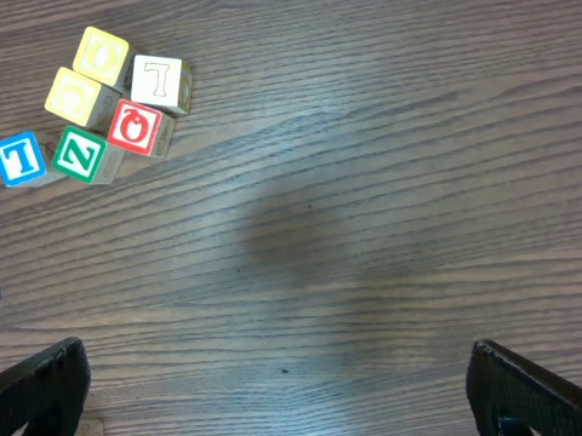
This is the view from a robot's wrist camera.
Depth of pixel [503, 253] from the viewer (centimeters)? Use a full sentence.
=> From where the picture was taken, pixel [503, 253] is about 28.1 cm away.
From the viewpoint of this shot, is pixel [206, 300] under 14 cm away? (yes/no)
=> No
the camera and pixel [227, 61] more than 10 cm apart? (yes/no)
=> Yes
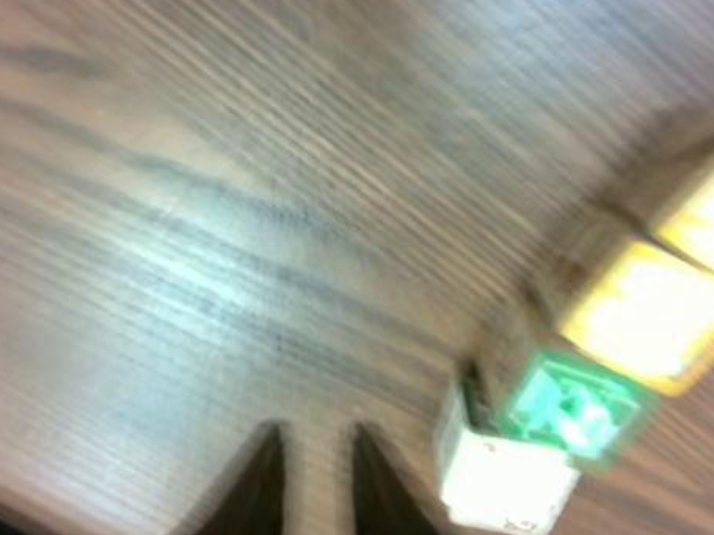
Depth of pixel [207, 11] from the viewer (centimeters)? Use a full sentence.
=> From where the picture was taken, pixel [207, 11] is about 12.4 cm away.
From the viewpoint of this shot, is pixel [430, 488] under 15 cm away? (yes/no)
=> No
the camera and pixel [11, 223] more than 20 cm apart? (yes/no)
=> No
